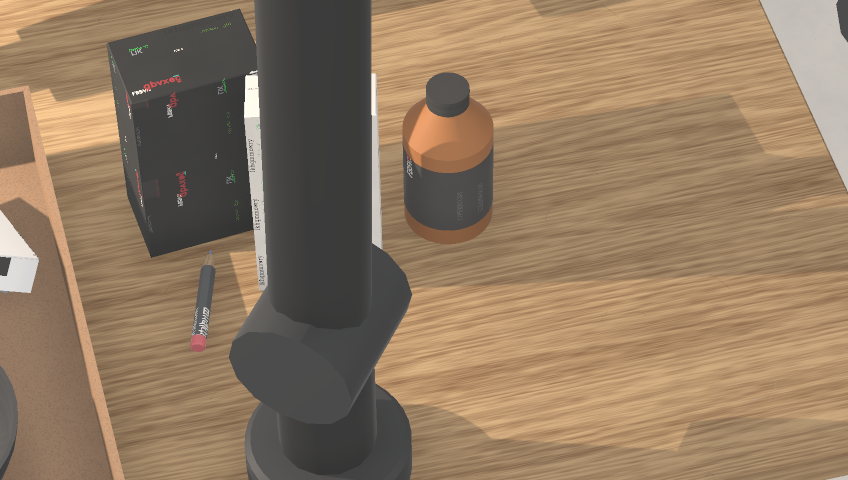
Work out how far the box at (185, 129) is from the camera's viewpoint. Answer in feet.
The box at (185, 129) appears at a camera distance of 6.3 feet.
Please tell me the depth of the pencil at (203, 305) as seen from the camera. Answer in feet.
In this image, the depth of the pencil at (203, 305) is roughly 6.5 feet.
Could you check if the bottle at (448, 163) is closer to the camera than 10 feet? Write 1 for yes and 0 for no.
1
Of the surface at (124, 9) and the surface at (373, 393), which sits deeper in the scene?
Of the surface at (124, 9) and the surface at (373, 393), the one with the larger depth is the surface at (124, 9).
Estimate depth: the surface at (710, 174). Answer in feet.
Judging by eye, the surface at (710, 174) is 6.7 feet from the camera.
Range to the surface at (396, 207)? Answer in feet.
The surface at (396, 207) lies at roughly 6.7 feet from the camera.
